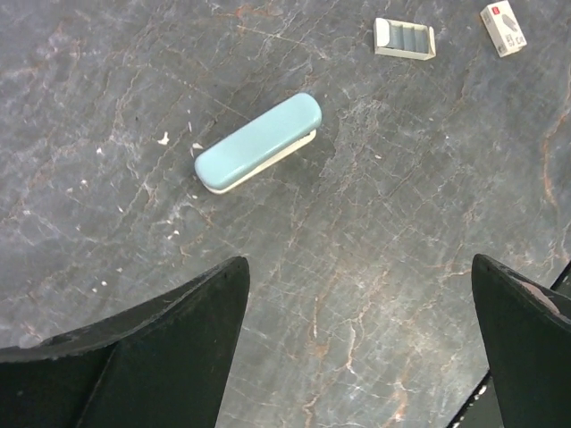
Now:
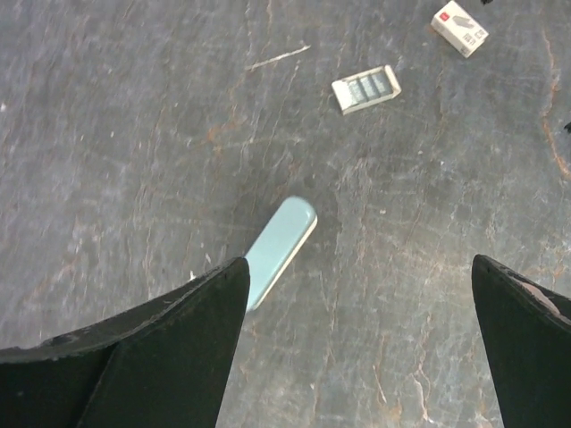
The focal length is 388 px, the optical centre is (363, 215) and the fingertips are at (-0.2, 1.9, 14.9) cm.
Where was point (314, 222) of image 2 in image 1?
[311, 137]
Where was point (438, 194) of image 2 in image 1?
[433, 163]
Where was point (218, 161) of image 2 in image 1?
[237, 39]
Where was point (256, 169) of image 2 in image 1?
[273, 64]
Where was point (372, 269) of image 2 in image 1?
[348, 205]
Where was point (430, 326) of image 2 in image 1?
[383, 281]
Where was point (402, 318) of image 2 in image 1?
[360, 263]
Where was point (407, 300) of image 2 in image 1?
[371, 248]
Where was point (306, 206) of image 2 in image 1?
[316, 108]
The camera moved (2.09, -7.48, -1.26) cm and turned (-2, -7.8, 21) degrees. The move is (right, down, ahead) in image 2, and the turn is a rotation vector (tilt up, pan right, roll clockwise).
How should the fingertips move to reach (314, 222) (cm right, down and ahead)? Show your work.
Match in image 1: (311, 137)
Lens distortion: small
With the camera's turn undone = (311, 137) rotated by (2, 7.8, -21) degrees = (336, 138)
Parallax in y = 138 - 222 = -84 px
Pixels from centre = 138 - 215 = -77 px
Depth = (focal length * move down - pixels from centre * move ahead) / parallax = (388 * (-7.48) - (-77) * (-1.26)) / (-84) = (-2902.24 - 97.02) / (-84) = -2999.26 / (-84) = 35.7 cm
Right of the camera = (x - centre x) * depth / focal length = (314 - 363) * 35.7 / 388 = -4.5 cm
Down from the camera = (y - centre y) * depth / focal length = (222 - 215) * 35.7 / 388 = 0.6 cm
Offset = (right, down, depth) - fingertips = (-4.5, 0.6, 35.7) - (-0.2, 1.9, 14.9) = (-4.3, -1.3, 20.8) cm
Between the fingers? no
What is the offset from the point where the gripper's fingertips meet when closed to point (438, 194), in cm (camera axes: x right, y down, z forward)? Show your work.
Match in image 1: (433, 163)
Lens distortion: small
With the camera's turn undone = (433, 163) rotated by (2, 7.8, -21) degrees = (462, 115)
Parallax in y = 115 - 194 = -79 px
Pixels from centre = 115 - 215 = -100 px
Depth = (focal length * move down - pixels from centre * move ahead) / parallax = (388 * (-7.48) - (-100) * (-1.26)) / (-79) = (-2902.24 - 126) / (-79) = -3028.24 / (-79) = 38.3 cm
Right of the camera = (x - centre x) * depth / focal length = (438 - 363) * 38.3 / 388 = 7.4 cm
Down from the camera = (y - centre y) * depth / focal length = (194 - 215) * 38.3 / 388 = -2.1 cm
Offset = (right, down, depth) - fingertips = (7.4, -2.1, 38.3) - (-0.2, 1.9, 14.9) = (7.6, -4.0, 23.4) cm
Between the fingers? no
